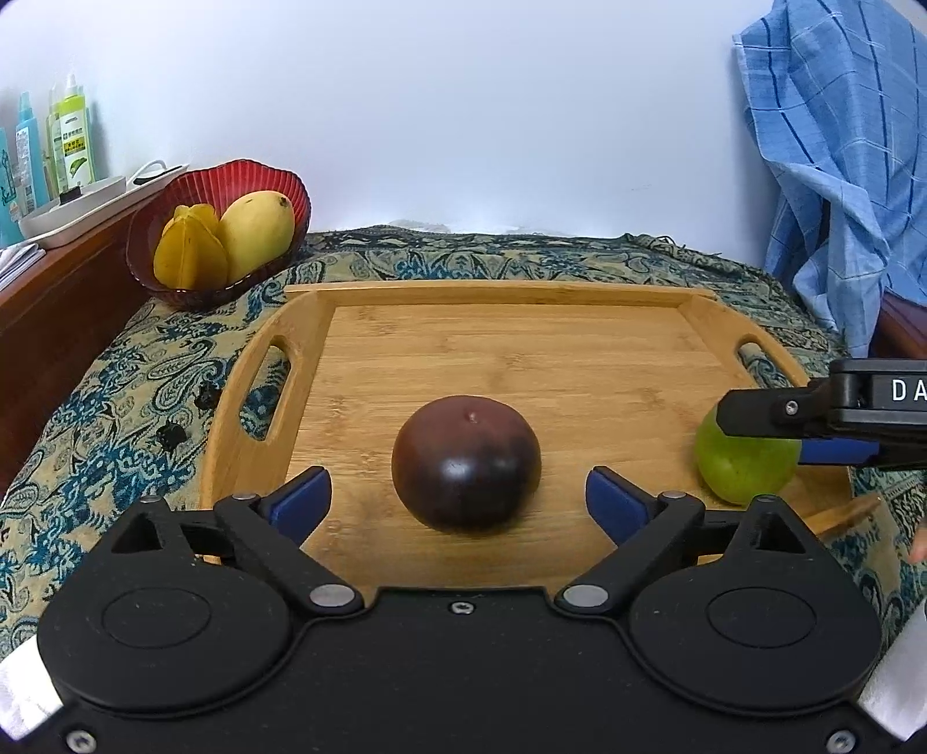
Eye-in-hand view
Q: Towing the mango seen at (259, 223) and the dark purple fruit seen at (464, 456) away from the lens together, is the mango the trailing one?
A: no
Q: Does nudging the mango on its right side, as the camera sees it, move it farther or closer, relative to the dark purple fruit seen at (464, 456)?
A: farther
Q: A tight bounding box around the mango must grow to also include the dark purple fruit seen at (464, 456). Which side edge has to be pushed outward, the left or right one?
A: right
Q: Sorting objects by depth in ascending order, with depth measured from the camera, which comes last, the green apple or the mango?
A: the mango
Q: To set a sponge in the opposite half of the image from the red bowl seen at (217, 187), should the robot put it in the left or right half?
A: right
